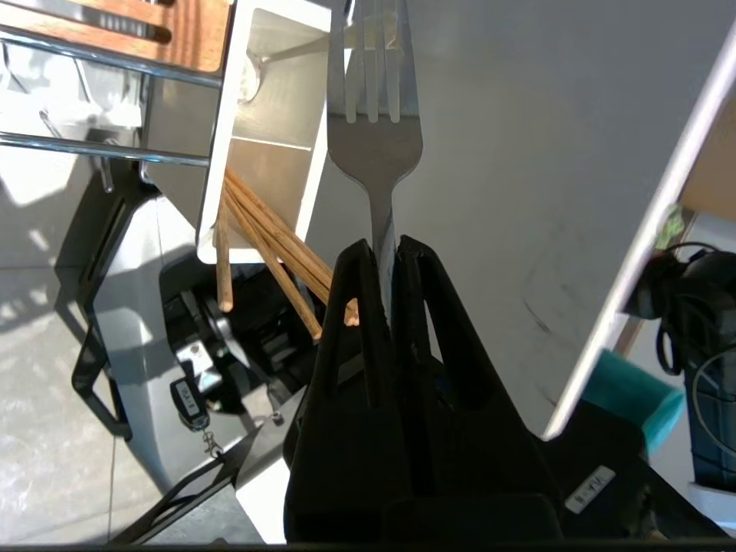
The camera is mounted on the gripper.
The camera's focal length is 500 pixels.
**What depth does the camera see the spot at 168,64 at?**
~253 mm

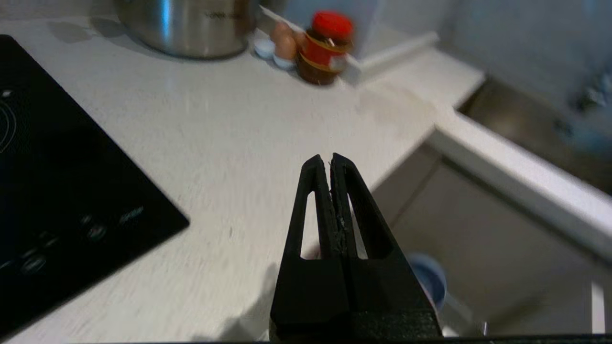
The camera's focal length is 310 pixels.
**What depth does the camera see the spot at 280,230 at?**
~329 mm

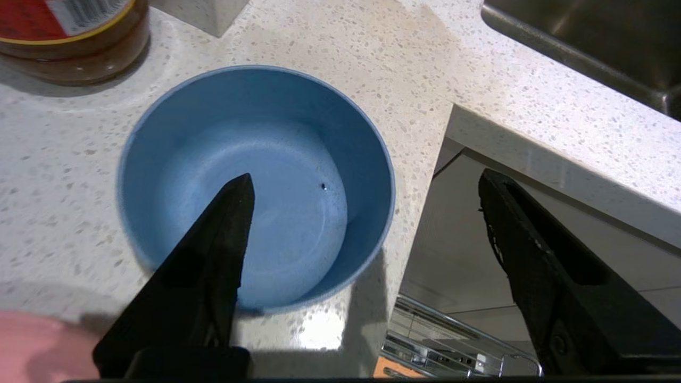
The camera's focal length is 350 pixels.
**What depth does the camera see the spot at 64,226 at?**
~175 mm

